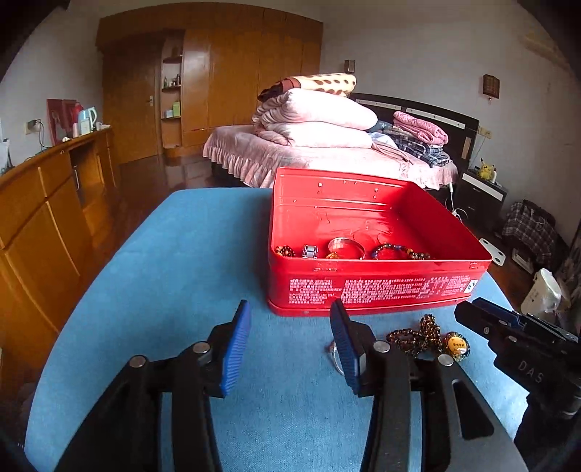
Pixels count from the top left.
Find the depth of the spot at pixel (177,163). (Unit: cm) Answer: The spot at pixel (177,163) sits about 263.1 cm away.
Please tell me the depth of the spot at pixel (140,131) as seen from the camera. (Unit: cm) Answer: I'd estimate 259.0 cm.
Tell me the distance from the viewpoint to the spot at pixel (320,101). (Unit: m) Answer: 0.956 m or so.
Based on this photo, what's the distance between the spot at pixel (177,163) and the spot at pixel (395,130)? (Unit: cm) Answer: Best guess: 267.6 cm.
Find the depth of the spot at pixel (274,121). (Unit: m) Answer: Estimated at 1.099 m.
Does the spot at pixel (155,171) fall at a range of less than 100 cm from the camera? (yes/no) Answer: no
